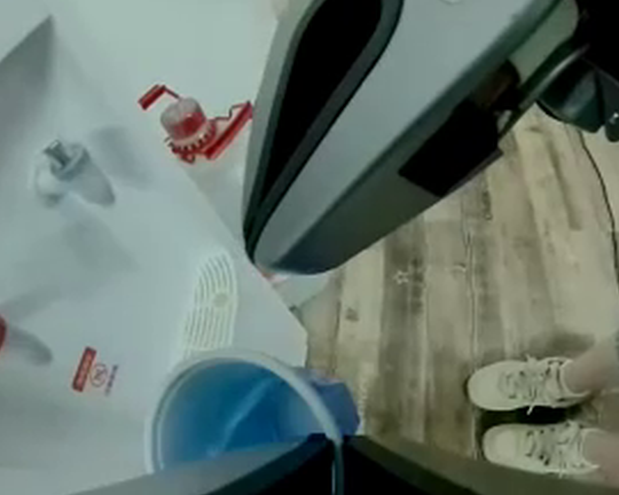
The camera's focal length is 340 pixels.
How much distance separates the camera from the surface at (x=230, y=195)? Around 53.6 cm.
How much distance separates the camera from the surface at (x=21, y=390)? Around 18.5 cm.
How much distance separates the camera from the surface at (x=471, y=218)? Around 87.9 cm.
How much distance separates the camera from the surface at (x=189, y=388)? Around 12.7 cm.
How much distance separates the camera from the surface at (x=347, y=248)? Around 9.3 cm.
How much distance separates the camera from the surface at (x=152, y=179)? Around 30.8 cm.
